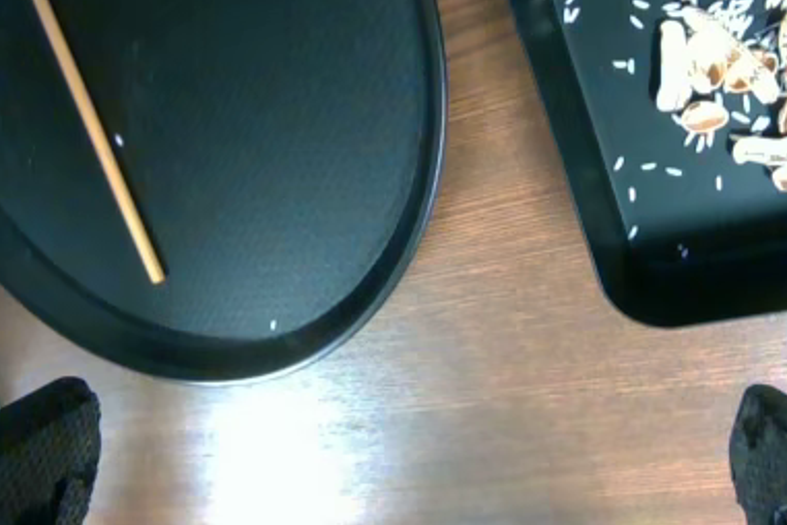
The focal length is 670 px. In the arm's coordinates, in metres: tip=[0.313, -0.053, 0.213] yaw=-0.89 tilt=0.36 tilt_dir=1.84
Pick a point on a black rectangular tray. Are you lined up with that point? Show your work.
Black rectangular tray: at (736, 253)
Where the gripper would land: (573, 124)
Gap right in the image ≈ 0.070 m
Gap up in the image ≈ -0.054 m
Image right, in the arm's axes = (cos(yaw), sin(yaw)) = (cos(-0.89), sin(-0.89)) = (0.629, -0.777)
Image up, in the arm's axes = (-sin(yaw), cos(yaw)) = (0.777, 0.629)
Move = gap right × image right + gap up × image up = 0.070 × (0.629, -0.777) + (-0.054) × (0.777, 0.629) = (0.002, -0.088) m
Target = tip + move = (0.313, -0.053) + (0.002, -0.088) = (0.315, -0.141) m
Length of the move = √(0.002² + (-0.088)²) = 0.088 m
Lined up (within 0.02 m)? 0.088 ≥ 0.02, so no
